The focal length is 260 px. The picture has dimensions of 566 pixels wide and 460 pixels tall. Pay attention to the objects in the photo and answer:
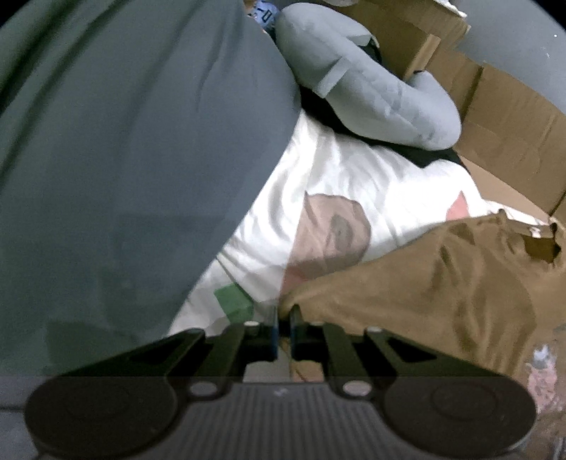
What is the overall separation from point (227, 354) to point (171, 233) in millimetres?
140

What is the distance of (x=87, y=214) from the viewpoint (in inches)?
5.24

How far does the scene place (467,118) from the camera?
14.02 inches

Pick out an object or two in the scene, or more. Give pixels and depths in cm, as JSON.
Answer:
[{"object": "white printed sheet", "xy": [353, 184], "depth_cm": 26.4}, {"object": "neck pillow", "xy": [371, 88], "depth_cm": 21.7}, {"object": "brown T-shirt", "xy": [406, 283], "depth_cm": 22.3}]

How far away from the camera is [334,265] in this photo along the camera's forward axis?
0.842 ft

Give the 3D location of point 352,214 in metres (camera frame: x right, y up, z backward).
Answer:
(0.075, 0.031, -0.256)

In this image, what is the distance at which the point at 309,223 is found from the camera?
0.259m

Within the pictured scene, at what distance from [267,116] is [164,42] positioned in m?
0.118

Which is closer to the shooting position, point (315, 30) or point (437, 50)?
point (315, 30)

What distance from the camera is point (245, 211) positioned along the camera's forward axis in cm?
25.5

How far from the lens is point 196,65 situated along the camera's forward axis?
156mm

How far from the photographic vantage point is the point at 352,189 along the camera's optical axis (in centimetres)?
26.2

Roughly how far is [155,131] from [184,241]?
92 mm

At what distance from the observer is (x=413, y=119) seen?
9.21 inches

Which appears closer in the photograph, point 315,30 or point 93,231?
point 93,231

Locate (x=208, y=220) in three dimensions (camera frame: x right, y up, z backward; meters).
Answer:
(-0.060, 0.021, -0.218)

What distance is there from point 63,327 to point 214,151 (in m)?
0.180

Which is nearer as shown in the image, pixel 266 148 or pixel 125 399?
pixel 125 399
